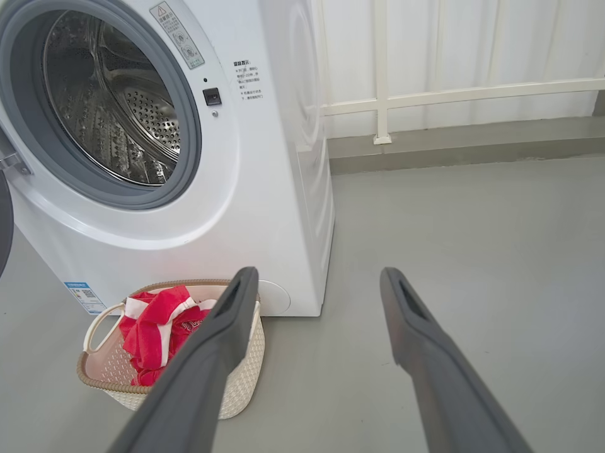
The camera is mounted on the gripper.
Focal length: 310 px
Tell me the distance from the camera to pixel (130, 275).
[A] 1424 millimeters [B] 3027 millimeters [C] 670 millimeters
[C]
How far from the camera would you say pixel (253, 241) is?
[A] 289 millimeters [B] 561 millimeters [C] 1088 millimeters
[B]
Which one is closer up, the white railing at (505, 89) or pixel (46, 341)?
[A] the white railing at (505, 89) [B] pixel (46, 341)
[B]
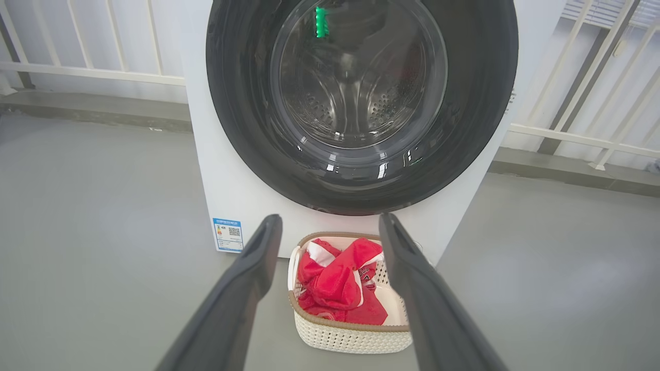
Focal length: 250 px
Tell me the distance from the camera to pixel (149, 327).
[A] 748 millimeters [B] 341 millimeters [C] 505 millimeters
[C]
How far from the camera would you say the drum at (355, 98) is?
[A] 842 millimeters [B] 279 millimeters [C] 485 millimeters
[C]
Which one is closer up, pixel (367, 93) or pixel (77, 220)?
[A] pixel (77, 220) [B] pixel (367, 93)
[B]
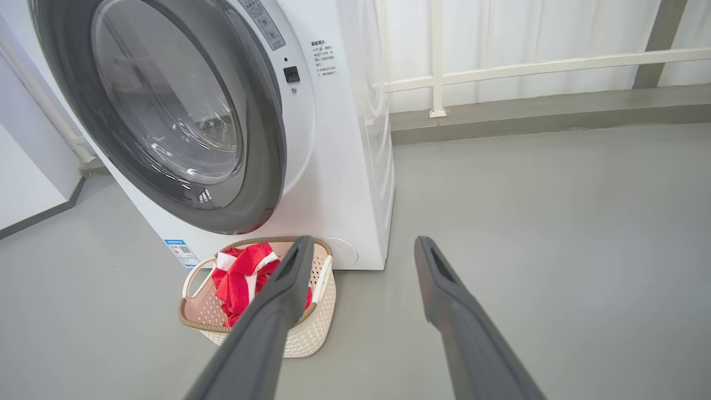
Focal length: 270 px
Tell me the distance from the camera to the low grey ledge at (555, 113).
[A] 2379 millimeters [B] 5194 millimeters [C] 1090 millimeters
[C]
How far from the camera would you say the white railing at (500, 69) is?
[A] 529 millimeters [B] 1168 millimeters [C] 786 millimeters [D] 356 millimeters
[B]
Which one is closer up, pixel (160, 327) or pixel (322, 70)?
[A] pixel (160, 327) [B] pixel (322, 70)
[B]
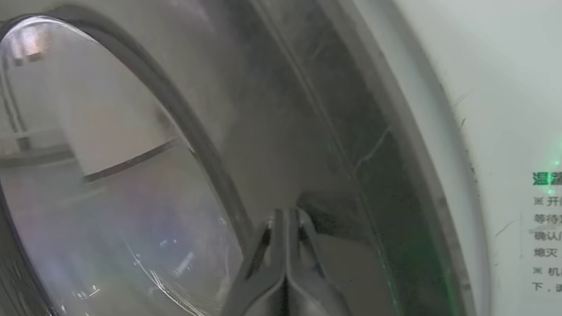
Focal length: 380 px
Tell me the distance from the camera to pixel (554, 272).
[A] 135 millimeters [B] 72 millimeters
[A]
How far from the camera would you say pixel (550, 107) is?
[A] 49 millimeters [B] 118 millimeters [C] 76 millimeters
[B]
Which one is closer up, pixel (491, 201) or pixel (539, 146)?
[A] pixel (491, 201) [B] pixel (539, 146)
[B]
